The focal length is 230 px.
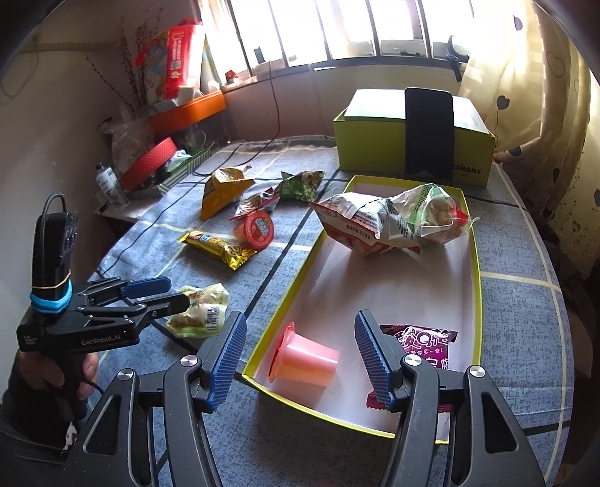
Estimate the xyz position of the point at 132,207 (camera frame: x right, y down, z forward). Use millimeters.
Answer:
(-516, -144, 566)

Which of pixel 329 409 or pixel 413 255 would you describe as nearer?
pixel 329 409

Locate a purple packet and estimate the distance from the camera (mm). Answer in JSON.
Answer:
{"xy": [424, 345], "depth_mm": 124}

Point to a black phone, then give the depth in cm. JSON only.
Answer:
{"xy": [428, 131], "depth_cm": 26.4}

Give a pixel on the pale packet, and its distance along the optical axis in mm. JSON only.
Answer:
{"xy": [203, 307], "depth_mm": 208}

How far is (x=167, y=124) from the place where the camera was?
1.969 feet

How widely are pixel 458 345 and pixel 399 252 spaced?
0.115 metres

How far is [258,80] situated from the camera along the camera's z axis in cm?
58.3

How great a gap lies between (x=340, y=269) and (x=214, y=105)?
0.728 meters

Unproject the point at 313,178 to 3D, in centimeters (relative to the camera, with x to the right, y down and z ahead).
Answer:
(2.1, -11.6, 33.9)

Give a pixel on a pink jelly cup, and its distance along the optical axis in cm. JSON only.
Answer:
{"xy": [306, 362], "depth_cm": 13.6}

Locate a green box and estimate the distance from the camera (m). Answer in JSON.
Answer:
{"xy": [375, 150], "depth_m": 0.337}

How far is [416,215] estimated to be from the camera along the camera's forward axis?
0.212 m

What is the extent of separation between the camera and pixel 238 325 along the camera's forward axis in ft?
0.347

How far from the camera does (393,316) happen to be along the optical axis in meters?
0.180

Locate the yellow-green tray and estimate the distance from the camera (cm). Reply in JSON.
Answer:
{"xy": [375, 299], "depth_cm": 19.6}

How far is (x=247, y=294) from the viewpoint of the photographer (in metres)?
0.234

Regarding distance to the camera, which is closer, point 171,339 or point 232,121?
point 171,339

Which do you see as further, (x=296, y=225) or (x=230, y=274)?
(x=296, y=225)

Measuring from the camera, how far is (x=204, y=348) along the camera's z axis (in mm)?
85

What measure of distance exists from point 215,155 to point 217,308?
0.545 meters

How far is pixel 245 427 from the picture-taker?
0.451ft

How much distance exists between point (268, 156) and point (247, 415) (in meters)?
0.528
